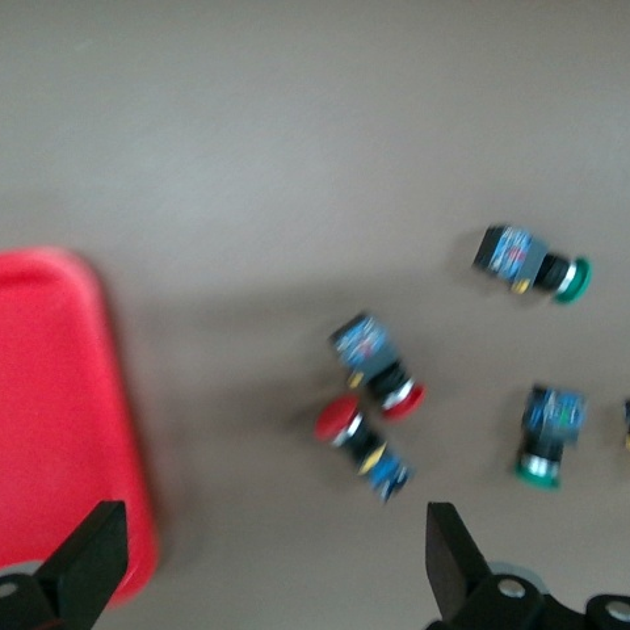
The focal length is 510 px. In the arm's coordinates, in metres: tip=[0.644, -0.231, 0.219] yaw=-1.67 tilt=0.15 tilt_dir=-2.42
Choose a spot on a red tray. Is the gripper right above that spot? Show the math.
Red tray: at (9, 433)
Going straight down, the gripper lands at: (263, 345)
Offset right in the image ≈ -0.189 m
Offset up in the image ≈ -0.058 m
Image right, in the arm's axes = (cos(yaw), sin(yaw)) = (cos(-1.67), sin(-1.67)) = (-0.099, -0.995)
Image up, in the arm's axes = (-sin(yaw), cos(yaw)) = (0.995, -0.099)
Move = offset right × image right + offset up × image up = -0.189 × (-0.099, -0.995) + (-0.058) × (0.995, -0.099) = (-0.039, 0.194) m
New position = tip + move = (0.644, -0.231) + (-0.039, 0.194) = (0.605, -0.037) m
Length of the move = √((-0.039)² + 0.194²) = 0.198 m
Lined up (within 0.02 m)? 0.198 ≥ 0.02, so no
